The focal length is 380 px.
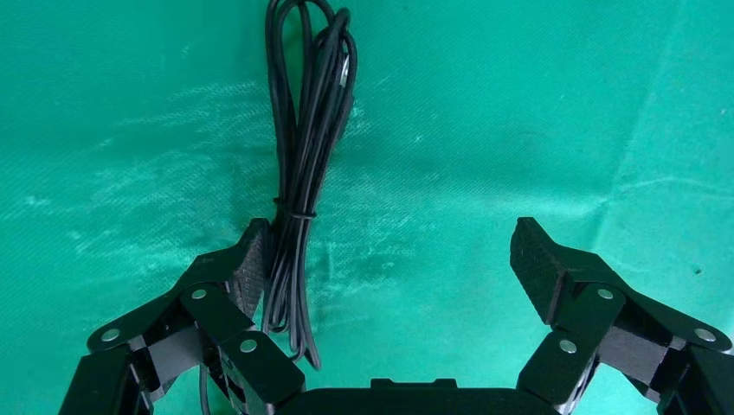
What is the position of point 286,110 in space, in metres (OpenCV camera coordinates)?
(-0.028, -0.034, 0.127)

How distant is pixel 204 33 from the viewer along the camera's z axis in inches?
4.74

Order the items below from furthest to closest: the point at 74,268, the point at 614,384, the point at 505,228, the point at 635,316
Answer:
the point at 614,384 → the point at 505,228 → the point at 74,268 → the point at 635,316

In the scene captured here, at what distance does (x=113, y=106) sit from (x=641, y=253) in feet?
0.84

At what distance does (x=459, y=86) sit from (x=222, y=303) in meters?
0.12

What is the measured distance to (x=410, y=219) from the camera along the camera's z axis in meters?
0.16

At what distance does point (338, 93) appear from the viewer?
12.9cm

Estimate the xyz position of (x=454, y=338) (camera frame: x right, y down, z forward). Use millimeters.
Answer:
(43, 64, 190)

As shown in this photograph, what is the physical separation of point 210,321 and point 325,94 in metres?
0.08

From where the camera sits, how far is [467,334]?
191 mm

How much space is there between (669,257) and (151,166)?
26.5 centimetres

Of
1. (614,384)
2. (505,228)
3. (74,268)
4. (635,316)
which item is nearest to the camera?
(635,316)

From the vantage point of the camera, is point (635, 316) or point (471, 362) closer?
point (635, 316)

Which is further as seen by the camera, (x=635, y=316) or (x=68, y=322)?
(x=68, y=322)

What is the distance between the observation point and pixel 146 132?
0.12m

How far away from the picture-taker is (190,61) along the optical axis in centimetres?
12.2

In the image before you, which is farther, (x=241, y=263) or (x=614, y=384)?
(x=614, y=384)

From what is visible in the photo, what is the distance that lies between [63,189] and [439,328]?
0.16 m

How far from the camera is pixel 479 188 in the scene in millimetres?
166

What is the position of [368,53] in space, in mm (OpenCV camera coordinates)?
(0, -57, 135)

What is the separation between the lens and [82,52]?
0.372 ft

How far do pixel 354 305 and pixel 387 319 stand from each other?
0.061 ft

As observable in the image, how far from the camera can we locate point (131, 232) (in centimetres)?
13.3
